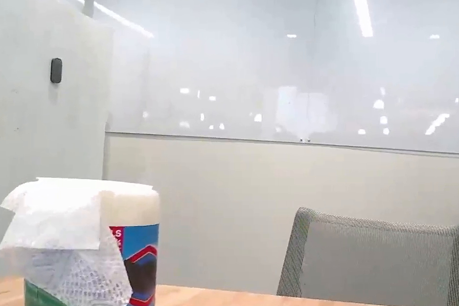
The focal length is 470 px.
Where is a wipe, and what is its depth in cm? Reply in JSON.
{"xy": [57, 243], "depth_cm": 32.4}
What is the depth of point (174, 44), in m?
2.92
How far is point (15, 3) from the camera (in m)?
2.04
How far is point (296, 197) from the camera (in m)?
2.77
